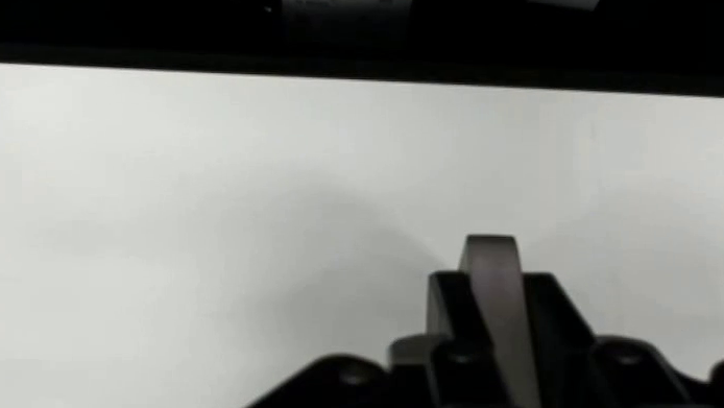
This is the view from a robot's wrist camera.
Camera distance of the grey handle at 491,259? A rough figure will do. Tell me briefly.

From where the picture was taken, the grey handle at 491,259 is about 17 cm away.

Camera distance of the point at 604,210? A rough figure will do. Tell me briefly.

From where the picture was taken, the point at 604,210 is about 23 cm away.

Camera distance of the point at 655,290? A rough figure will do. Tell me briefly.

From where the picture was taken, the point at 655,290 is about 21 cm away.

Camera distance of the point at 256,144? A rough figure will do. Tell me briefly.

From where the picture was taken, the point at 256,144 is about 24 cm away.

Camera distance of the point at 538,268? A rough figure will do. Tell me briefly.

From where the picture was taken, the point at 538,268 is about 22 cm away.

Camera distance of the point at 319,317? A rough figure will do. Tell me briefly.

From where the picture was taken, the point at 319,317 is about 21 cm away.

